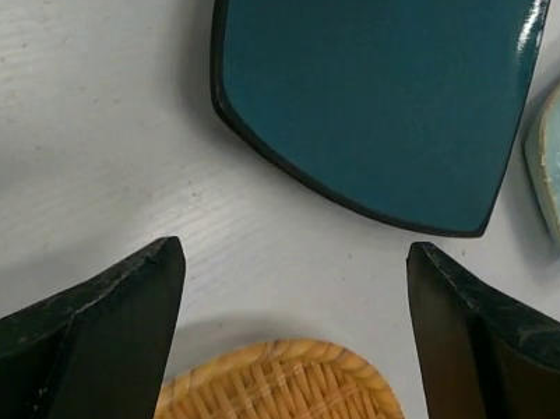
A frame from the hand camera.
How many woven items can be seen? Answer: There is one woven item.
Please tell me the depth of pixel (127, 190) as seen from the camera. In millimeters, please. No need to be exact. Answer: 195 millimeters
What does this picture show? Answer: A dark teal plate with a black rim, part of a woven tan item and the edge of a pale blue-green dish sit on a whitish surface, with two black gripper fingers in view.
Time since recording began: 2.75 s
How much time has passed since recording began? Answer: 2.75 s
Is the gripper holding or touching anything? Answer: No, the gripper's fingers are open and nothing is between their tips.
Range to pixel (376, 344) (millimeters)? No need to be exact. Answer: 274 millimeters
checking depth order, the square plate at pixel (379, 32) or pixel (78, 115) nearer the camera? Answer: Pixel (78, 115)
